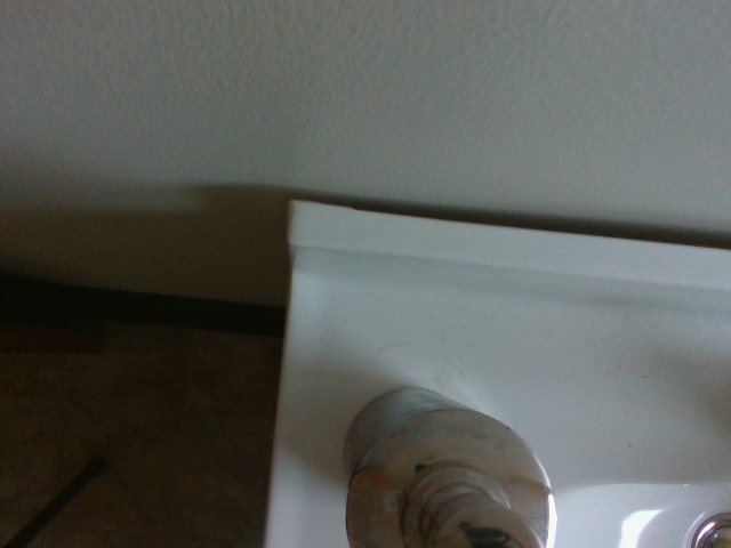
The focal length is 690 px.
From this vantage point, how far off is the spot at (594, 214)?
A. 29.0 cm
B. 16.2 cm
A.
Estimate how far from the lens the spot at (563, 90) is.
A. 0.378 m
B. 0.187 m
B.
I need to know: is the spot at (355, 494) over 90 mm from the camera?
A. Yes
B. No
A.
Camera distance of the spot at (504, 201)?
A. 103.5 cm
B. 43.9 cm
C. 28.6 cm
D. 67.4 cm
C.
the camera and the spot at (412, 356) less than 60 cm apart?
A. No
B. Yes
B.
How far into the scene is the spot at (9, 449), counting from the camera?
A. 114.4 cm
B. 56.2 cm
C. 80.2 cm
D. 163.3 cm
A.
